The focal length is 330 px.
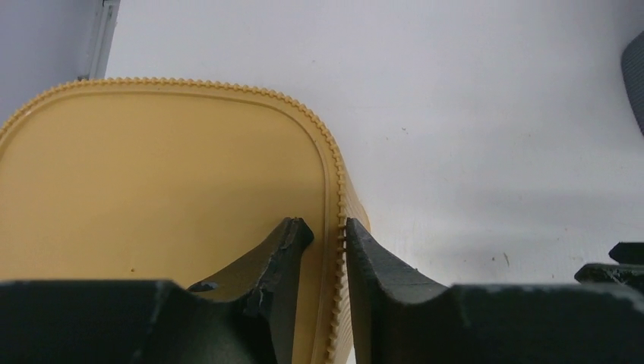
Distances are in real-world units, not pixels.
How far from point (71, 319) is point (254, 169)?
5.03 inches

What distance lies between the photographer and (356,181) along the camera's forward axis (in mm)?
460

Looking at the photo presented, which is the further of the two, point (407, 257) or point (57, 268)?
point (407, 257)

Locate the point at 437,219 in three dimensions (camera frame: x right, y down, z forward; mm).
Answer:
(149, 31, 441)

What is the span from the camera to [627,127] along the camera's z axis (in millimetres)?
448

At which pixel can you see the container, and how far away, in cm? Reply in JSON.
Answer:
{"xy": [152, 174], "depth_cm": 15.9}

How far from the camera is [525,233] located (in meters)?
0.430

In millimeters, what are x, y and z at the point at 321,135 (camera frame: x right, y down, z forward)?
(-2, -29, 157)

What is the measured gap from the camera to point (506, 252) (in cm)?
42.7

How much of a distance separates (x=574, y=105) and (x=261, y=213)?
509 mm

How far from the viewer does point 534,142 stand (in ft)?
1.489

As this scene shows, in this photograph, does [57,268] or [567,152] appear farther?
[567,152]

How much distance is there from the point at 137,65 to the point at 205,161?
503 mm

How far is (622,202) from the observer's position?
0.429 meters

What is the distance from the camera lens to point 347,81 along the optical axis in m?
0.496

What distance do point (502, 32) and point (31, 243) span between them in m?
0.598

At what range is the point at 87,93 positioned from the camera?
171mm

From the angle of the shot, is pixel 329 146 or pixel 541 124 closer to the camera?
pixel 329 146
